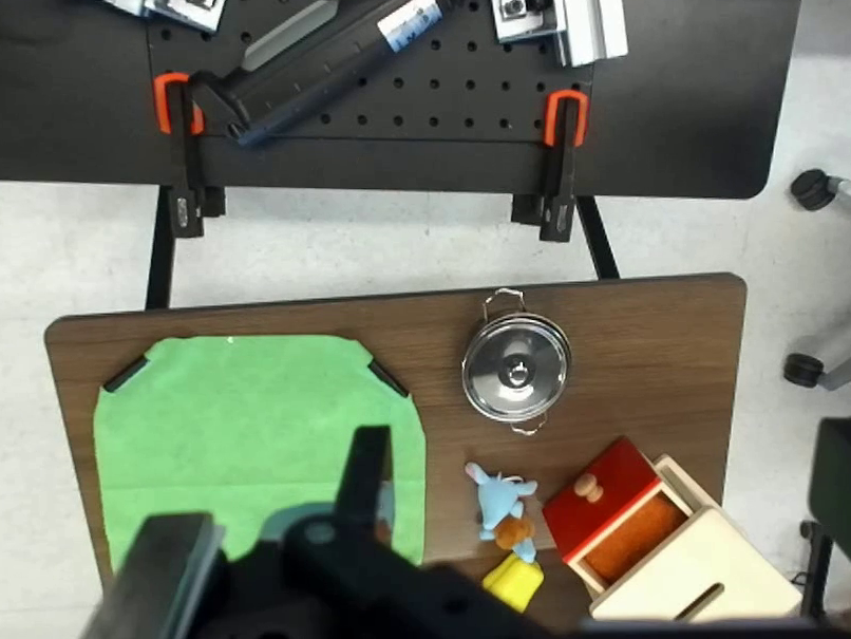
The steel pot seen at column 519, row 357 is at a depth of 0.669 meters.
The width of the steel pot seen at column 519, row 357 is 0.093 meters.
